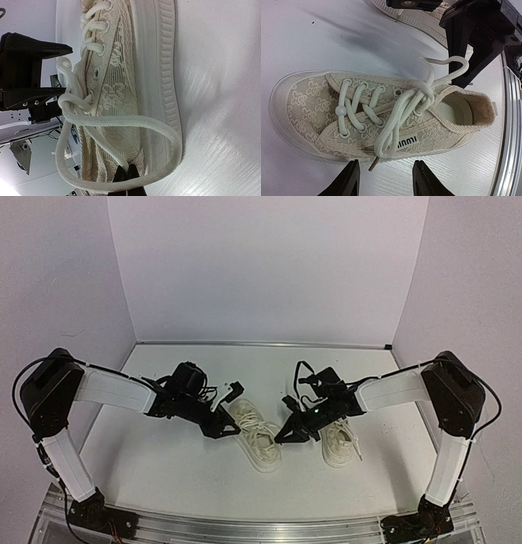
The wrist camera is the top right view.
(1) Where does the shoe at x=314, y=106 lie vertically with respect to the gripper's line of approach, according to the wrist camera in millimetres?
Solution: up by 26 mm
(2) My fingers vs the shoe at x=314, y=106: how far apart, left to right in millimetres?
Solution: left by 71 mm
